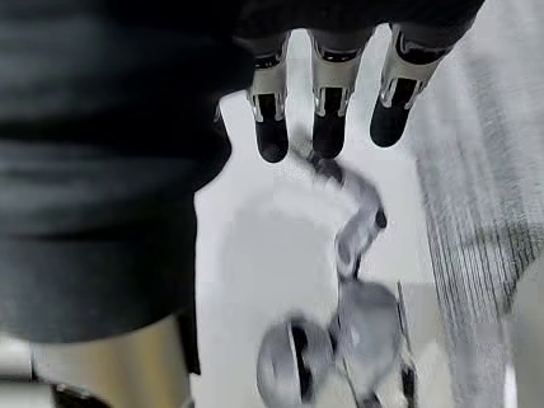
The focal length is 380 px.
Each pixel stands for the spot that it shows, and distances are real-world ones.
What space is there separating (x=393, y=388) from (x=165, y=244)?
1.314ft

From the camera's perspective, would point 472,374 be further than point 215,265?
Yes

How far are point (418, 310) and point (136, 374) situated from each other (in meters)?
0.49

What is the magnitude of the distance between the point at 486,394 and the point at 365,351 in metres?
0.30

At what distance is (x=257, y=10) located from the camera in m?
0.07

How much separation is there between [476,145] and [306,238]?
35.7 cm

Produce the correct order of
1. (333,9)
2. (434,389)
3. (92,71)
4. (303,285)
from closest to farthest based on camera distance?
(92,71) → (333,9) → (303,285) → (434,389)

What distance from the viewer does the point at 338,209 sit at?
386 millimetres

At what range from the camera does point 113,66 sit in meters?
0.05

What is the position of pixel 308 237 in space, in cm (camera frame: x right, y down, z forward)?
(3.2, 2.9, 33.2)

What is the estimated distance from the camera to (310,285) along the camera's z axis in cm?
32.0

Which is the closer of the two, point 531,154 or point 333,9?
point 333,9

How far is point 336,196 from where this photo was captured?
38.8 cm

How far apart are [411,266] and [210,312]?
349 millimetres

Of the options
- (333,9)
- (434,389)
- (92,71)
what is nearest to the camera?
(92,71)

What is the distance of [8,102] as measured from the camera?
46mm

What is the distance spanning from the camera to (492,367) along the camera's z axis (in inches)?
20.29

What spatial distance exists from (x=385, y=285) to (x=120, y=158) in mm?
416

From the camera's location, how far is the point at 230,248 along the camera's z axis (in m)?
0.26

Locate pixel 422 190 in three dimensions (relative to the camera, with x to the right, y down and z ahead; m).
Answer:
(0.238, -0.022, 0.589)

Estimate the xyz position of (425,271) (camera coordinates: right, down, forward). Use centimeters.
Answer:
(22.3, 9.8, 53.9)

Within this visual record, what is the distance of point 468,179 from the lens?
0.55m

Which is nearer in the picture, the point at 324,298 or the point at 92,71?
the point at 92,71
